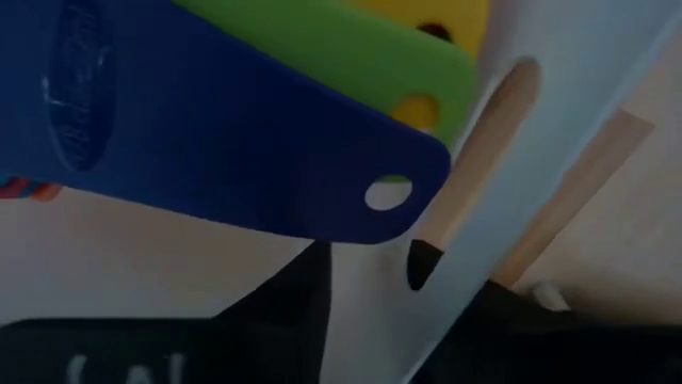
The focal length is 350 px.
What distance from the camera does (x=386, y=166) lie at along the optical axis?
75mm

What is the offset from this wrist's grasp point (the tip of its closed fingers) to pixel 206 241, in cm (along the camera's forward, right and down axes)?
(5.5, -7.6, 0.3)

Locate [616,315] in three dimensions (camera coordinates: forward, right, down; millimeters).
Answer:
(173, 139, 61)

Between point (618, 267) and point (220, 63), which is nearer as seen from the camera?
point (220, 63)

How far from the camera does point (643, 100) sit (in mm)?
121

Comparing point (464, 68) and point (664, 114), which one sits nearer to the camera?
point (464, 68)

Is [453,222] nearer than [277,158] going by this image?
No

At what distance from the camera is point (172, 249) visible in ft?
0.553

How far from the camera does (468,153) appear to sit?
0.133 m

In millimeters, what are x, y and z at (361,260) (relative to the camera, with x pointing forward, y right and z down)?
(149, 8, 28)

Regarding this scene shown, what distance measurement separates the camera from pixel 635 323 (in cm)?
18.0

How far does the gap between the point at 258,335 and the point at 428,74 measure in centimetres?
5.4

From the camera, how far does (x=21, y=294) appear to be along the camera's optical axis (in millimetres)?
190

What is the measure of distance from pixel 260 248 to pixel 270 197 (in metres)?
0.099

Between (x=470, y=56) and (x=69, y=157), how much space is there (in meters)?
0.077

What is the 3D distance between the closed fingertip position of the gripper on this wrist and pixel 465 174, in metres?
0.055

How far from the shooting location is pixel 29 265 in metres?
0.179

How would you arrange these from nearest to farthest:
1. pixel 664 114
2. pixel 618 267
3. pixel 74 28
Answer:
pixel 74 28
pixel 664 114
pixel 618 267

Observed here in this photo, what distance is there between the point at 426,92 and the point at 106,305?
0.210m

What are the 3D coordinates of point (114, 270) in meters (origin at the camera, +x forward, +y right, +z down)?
(0.178, -0.119, 0.039)

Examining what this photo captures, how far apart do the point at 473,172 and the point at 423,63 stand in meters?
0.083

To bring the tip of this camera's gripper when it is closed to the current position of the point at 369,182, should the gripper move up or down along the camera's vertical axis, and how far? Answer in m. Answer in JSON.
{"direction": "up", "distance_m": 0.022}

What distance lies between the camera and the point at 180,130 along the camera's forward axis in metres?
0.061

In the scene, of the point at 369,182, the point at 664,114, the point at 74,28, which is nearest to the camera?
the point at 74,28

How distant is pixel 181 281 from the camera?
0.179 m

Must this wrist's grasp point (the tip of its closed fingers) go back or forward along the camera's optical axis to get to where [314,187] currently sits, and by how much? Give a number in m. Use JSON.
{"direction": "back", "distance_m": 0.036}

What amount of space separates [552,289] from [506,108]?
97 mm
